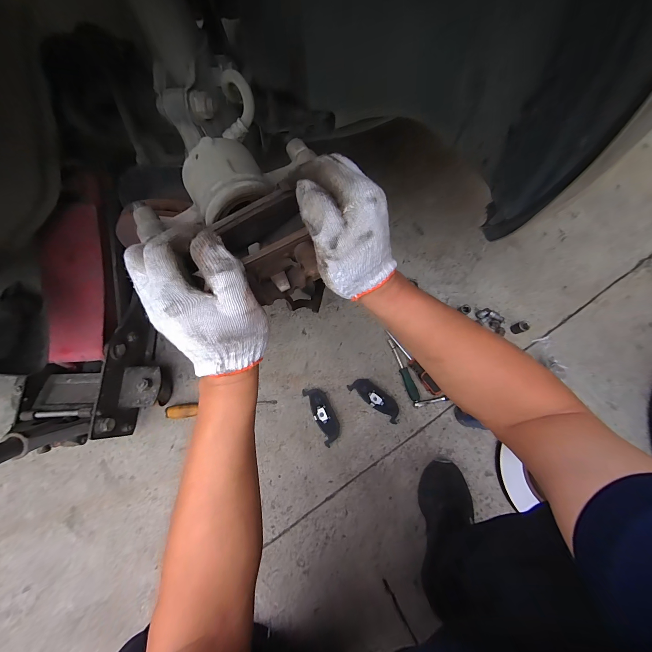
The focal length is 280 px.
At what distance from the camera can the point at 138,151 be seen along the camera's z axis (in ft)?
1.578

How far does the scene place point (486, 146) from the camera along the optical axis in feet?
1.457

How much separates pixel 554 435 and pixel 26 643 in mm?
1044

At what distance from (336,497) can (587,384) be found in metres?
0.678

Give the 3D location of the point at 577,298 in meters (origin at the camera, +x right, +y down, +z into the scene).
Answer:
(0.694, -0.076, 0.780)

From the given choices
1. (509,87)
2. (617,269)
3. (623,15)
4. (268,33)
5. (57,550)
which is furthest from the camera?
(617,269)

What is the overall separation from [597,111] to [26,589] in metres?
1.208

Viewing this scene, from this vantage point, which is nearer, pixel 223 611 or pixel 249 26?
pixel 223 611

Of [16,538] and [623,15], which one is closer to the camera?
[623,15]

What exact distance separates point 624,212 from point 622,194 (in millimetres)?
74

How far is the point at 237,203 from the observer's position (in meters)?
0.239

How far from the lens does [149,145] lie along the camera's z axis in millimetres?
496

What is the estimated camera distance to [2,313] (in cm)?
43.2

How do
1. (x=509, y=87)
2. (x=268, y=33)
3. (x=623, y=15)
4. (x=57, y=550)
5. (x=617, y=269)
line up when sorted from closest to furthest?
1. (x=623, y=15)
2. (x=509, y=87)
3. (x=268, y=33)
4. (x=57, y=550)
5. (x=617, y=269)

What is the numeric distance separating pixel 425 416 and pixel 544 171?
540 millimetres

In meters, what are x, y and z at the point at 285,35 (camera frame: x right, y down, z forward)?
(-0.060, -0.428, 0.416)

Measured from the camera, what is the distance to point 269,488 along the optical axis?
63.9 cm

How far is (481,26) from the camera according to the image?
0.362m

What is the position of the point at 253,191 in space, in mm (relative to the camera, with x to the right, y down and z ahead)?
(-61, -113, 238)

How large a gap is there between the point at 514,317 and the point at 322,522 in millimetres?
703

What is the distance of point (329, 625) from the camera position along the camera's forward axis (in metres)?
0.598

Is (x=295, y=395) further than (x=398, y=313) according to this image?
Yes

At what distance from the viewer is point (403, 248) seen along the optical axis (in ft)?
2.655
